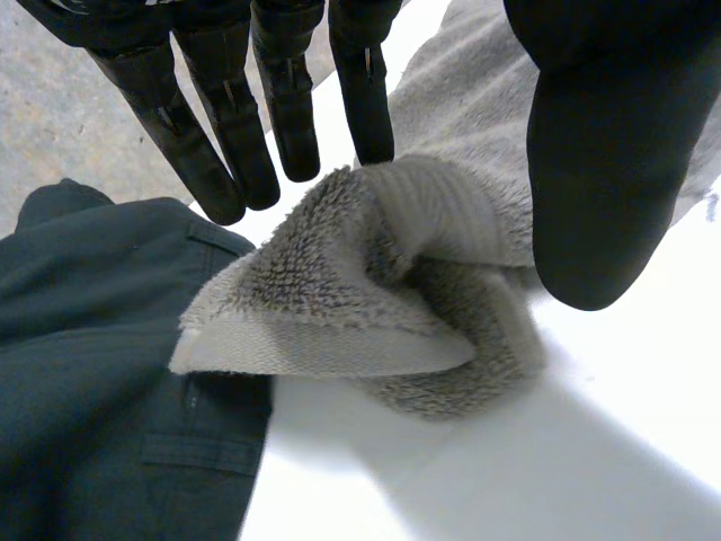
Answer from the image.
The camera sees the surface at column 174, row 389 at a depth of 8.5in.
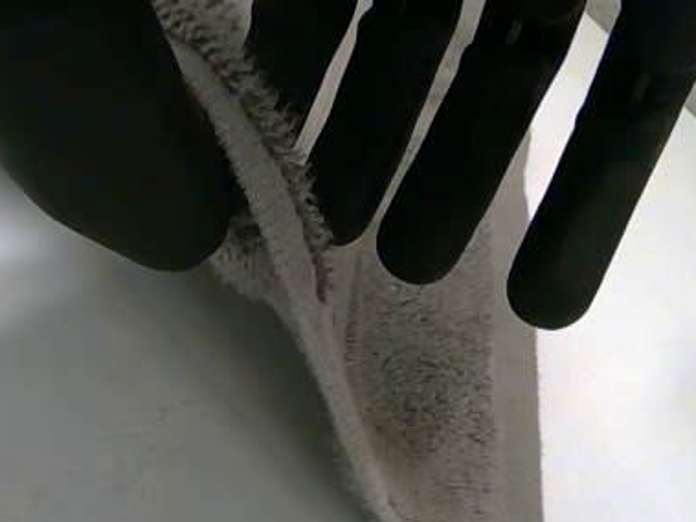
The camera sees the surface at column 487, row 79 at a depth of 5.1in.
